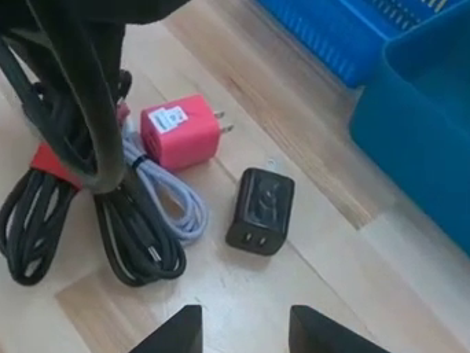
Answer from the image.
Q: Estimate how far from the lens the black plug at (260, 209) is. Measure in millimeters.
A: The black plug at (260, 209) sits about 246 mm away.
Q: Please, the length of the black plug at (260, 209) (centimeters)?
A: Roughly 4.7 cm.
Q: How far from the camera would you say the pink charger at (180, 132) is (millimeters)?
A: Its depth is about 259 mm.
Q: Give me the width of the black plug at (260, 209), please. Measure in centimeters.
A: About 3.1 cm.
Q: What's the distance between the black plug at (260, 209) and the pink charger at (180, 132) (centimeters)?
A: That's roughly 6.5 cm.
